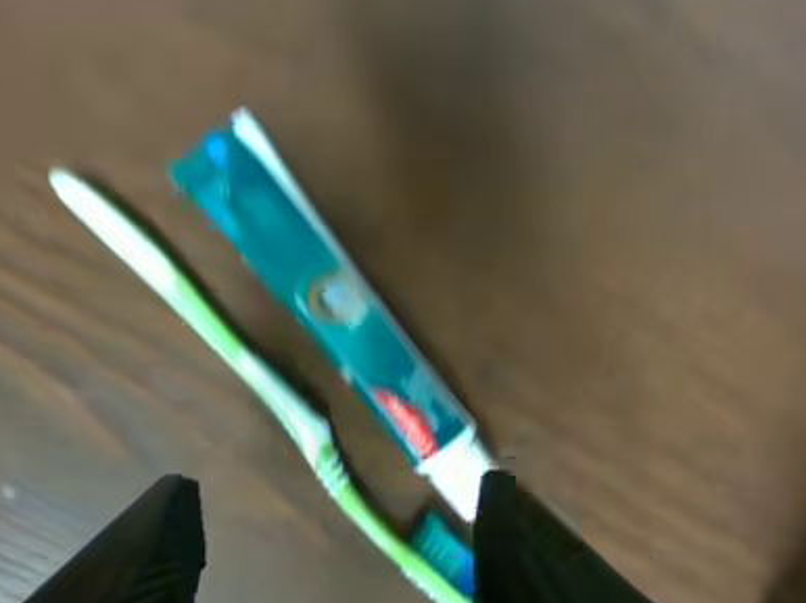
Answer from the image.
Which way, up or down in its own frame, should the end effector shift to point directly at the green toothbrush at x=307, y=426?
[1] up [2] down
2
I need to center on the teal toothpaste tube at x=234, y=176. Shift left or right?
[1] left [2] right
1
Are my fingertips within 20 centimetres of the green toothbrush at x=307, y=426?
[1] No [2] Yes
2
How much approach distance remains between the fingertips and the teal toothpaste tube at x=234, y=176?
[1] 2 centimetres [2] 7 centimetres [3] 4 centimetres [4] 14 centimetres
4
